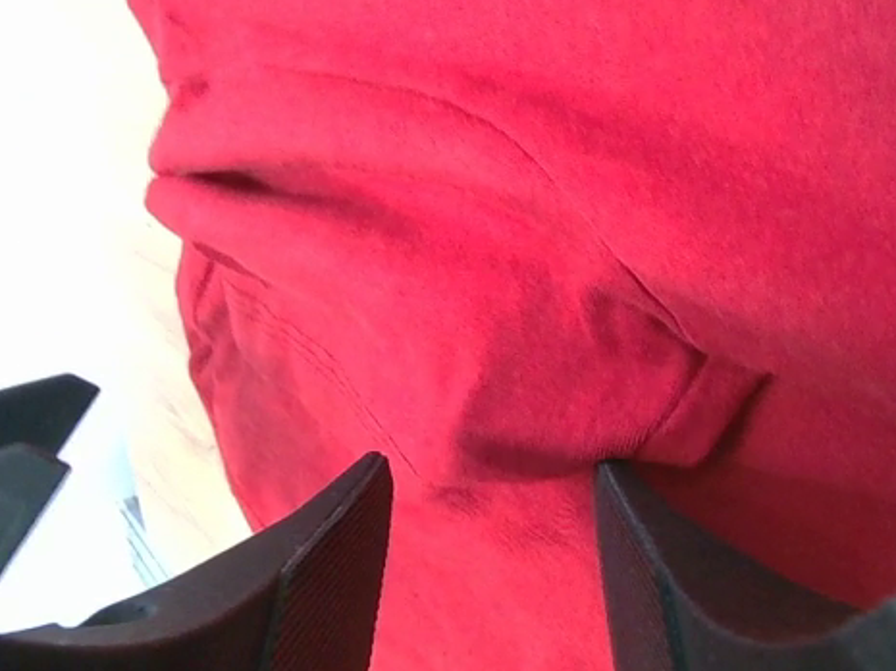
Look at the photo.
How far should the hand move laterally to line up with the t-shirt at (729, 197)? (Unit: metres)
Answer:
Should be 0.037 metres right.
